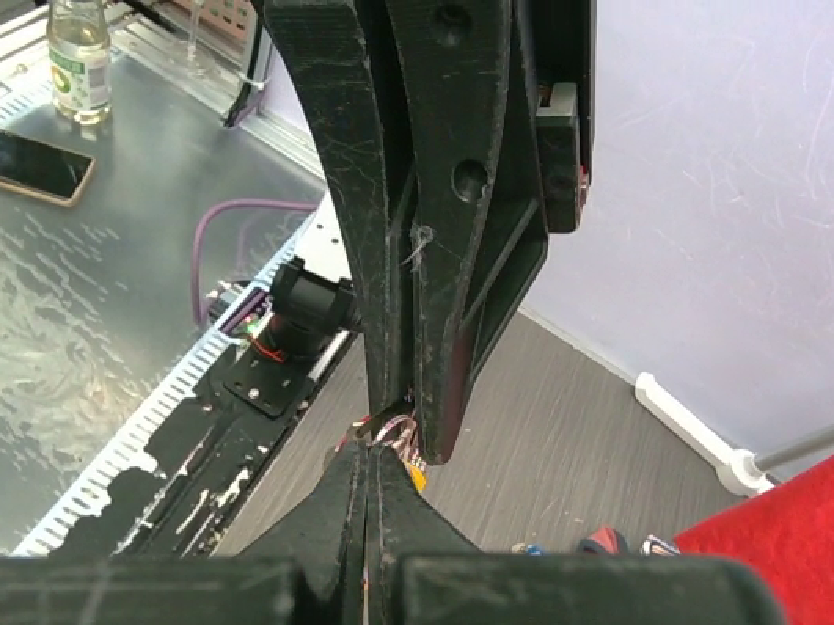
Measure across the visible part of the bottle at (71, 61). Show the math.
Physical size ≈ 6.2 cm
Endpoints: (51, 62), (109, 61)
Apparent size = √((109 − 51)² + (62 − 61)²) = 58 px
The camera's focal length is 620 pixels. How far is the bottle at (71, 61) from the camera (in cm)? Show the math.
Distance = focal length × physical size / apparent size = 620 × 6.2 / 58 = 66.3 cm
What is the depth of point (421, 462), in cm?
18.0
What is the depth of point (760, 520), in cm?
50.4
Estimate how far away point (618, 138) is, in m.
0.699
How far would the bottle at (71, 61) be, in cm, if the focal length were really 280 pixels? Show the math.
Distance = focal length × physical size / apparent size = 280 × 6.2 / 58 = 29.9 cm
